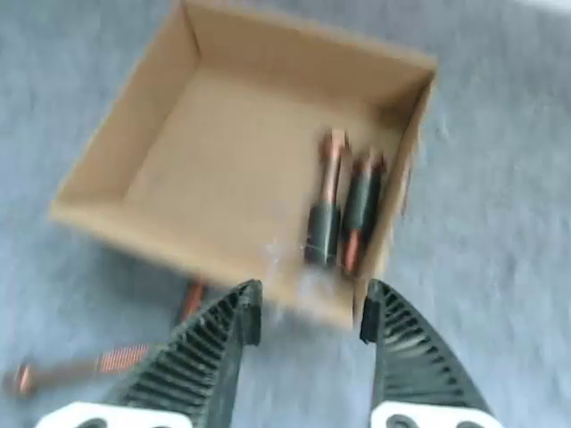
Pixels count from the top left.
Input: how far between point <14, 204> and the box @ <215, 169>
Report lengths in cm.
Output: ~12.5 cm
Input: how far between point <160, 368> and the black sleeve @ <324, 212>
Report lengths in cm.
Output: ~14.8 cm
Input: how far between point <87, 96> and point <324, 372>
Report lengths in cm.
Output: ~23.3 cm
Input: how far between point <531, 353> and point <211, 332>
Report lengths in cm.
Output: ~18.9 cm
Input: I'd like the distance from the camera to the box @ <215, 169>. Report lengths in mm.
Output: ~250 mm
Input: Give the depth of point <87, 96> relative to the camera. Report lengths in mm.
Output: ~272 mm
